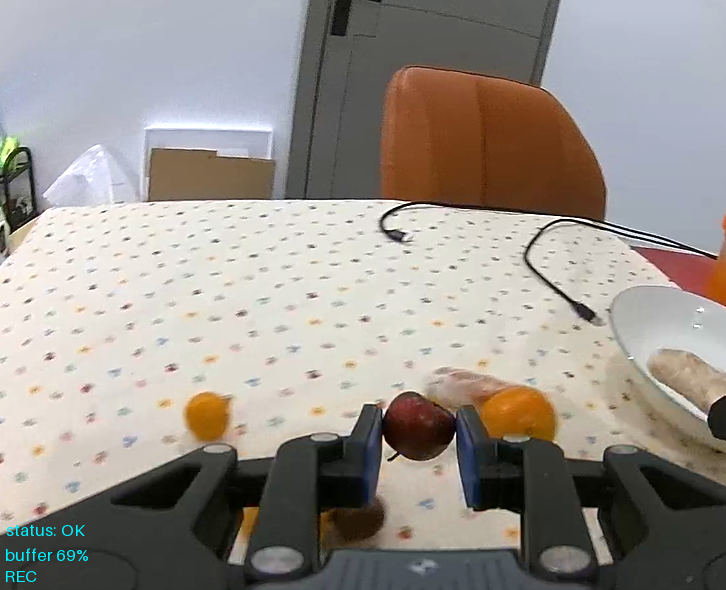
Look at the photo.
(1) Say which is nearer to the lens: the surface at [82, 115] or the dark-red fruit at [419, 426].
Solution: The dark-red fruit at [419, 426].
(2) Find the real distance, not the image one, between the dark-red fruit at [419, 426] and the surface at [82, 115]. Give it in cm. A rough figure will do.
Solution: 178 centimeters.
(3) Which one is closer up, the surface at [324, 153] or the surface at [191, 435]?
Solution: The surface at [191, 435].
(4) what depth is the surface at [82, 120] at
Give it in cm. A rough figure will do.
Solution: 145 centimeters.
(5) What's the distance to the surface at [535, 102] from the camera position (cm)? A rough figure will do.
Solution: 76 centimeters.
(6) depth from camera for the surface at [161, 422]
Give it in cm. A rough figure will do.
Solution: 25 centimeters.
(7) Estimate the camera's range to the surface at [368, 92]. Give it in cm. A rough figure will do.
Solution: 160 centimeters.
